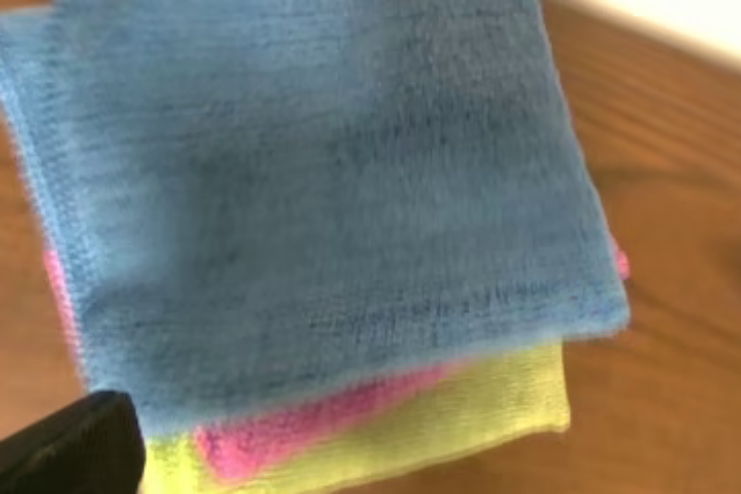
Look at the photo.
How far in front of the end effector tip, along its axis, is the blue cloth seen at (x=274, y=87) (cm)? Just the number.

11.4

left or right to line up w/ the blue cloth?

left

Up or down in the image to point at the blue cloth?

up

